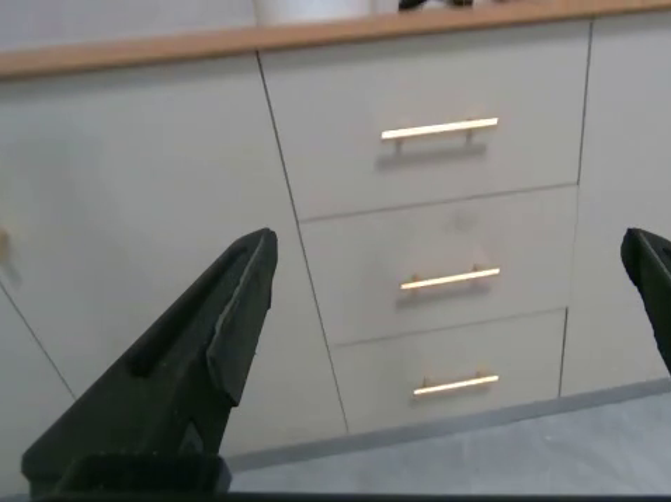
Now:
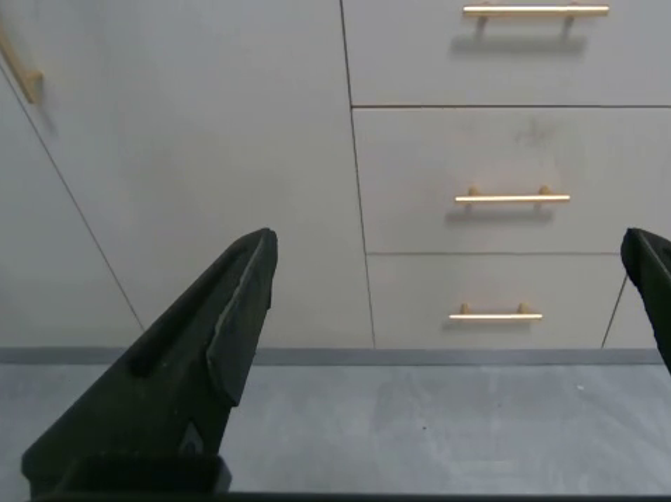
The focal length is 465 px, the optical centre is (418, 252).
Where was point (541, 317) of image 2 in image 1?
[498, 378]
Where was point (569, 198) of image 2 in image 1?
[499, 271]
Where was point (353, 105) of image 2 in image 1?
[299, 220]
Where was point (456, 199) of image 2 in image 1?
[402, 287]
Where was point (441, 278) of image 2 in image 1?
[401, 358]
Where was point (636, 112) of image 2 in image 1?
[539, 194]
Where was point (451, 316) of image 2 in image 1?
[415, 391]
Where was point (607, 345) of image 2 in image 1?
[563, 393]
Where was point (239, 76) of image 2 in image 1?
[194, 210]
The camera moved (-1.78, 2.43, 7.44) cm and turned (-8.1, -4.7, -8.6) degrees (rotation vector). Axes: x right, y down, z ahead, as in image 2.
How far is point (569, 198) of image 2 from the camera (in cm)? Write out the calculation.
Same point in image 1: (499, 271)
Lens distortion: small
Corrected for the turn = (499, 271) rotated by (8.1, 4.7, 8.6) degrees = (540, 220)
Shift in x = 540 − 569 = -29 px
Pixels from centre = 540 − 418 = 122 px
Depth = (focal length × move right − pixels from centre × move ahead) ÷ shift = (465 × (-1.78) − 122 × 7.44) ÷ (-29) = (-827.7 − 907.68) ÷ (-29) = -1735.38 ÷ (-29) = 59.8 cm
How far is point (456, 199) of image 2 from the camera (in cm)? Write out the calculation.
Same point in image 1: (402, 287)
Lens distortion: small
Corrected for the turn = (402, 287) rotated by (8.1, 4.7, 8.6) degrees = (440, 221)
Shift in y = 221 − 199 = 22 px
Pixels from centre = 221 − 252 = -31 px
Depth = (focal length × move down − pixels from centre × move ahead) ÷ shift = (465 × 2.43 − (-31) × 7.44) ÷ 22 = (1129.95 − (-230.64)) ÷ 22 = 1360.59 ÷ 22 = 61.8 cm
